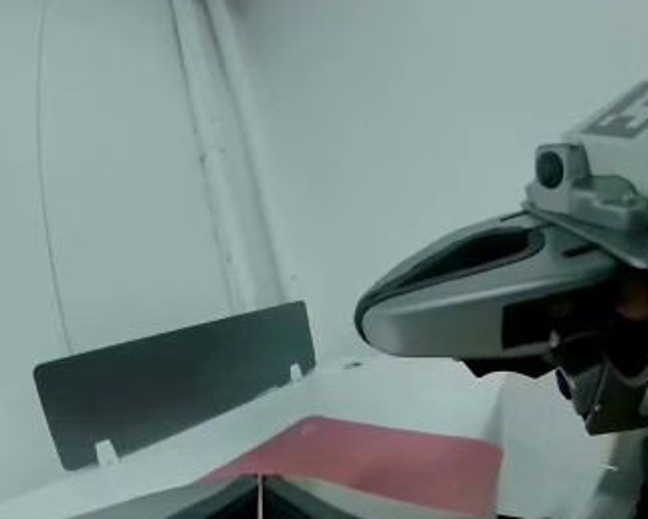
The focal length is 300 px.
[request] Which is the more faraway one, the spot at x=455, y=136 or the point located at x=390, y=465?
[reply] spot at x=455, y=136
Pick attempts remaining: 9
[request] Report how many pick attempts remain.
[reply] There are 9 pick attempts remaining.
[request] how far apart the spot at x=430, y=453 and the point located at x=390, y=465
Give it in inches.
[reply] 2.6
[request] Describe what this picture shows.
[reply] A grey gripper-like device with a small camera on it reaches in from the right, near a white surface with a flat reddish-pink piece and a dark rectangular panel, against pale walls with a vertical pipe.
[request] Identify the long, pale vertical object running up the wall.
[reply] It looks like a pipe.
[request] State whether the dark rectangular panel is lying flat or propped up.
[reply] It is propped up.
